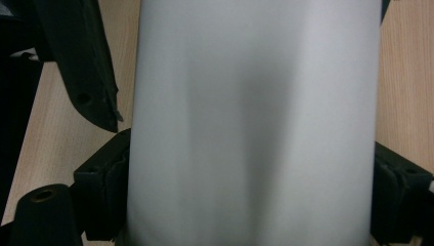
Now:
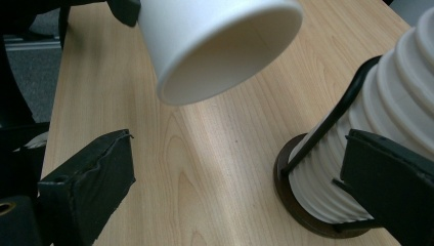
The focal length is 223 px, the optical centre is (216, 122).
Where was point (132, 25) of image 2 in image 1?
moved
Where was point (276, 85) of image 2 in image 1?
[378, 74]
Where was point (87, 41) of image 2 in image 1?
out of view
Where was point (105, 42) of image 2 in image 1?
out of view
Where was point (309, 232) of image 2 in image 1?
out of view
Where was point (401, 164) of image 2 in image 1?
on the gripper
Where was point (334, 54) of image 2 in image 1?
out of view
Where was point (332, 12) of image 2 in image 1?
out of view
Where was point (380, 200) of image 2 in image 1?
on the gripper
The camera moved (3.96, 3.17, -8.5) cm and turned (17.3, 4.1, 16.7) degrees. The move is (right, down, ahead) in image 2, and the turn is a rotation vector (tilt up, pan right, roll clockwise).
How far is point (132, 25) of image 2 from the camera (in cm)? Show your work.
Same point in image 1: it moved, so can't triangulate
Estimated depth ≈ 12.1 cm
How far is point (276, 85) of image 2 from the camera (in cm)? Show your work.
Same point in image 1: (378, 74)
Lens distortion: small
Without the rotation = (378, 74) rotated by (-17.3, -4.1, -16.7) degrees = (339, 103)
Disparity in x = 339 − 276 = 63 px
Pixels from centre = 339 − 216 = 123 px
Depth = (focal length × move right − pixels from centre × move ahead) ÷ disparity = (223 × 3.96 − 123 × (-8.5)) ÷ 63 = (883.08 − (-1045.5)) ÷ 63 = 1928.58 ÷ 63 = 30.6 cm
